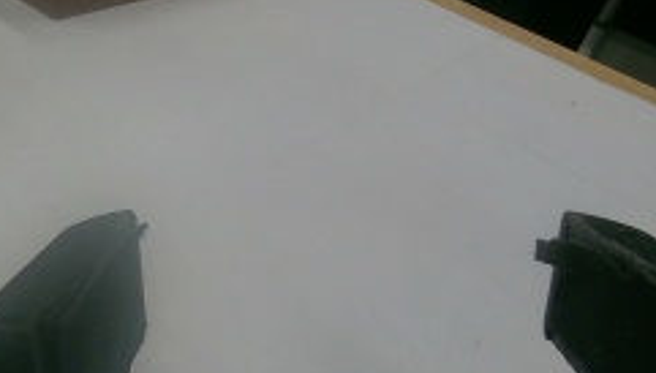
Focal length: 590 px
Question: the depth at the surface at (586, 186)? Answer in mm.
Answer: roughly 318 millimeters

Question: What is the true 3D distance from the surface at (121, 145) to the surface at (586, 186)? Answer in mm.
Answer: roughly 234 millimeters

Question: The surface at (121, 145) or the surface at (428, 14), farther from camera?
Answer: the surface at (428, 14)

